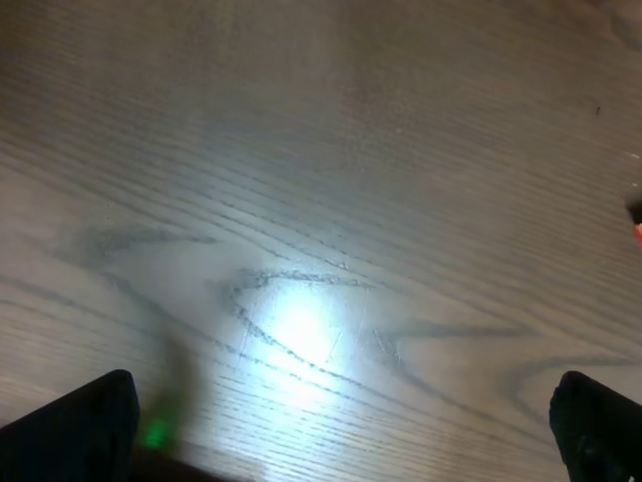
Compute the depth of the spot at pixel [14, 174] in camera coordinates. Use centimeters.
26.8 centimeters
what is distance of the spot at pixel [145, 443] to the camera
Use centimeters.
33.0 centimeters
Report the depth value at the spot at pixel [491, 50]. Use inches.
9.3 inches
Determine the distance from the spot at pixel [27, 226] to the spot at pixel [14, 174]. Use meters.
0.033 meters
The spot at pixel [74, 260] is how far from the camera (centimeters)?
28.4 centimeters
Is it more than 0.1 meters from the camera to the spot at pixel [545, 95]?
Yes
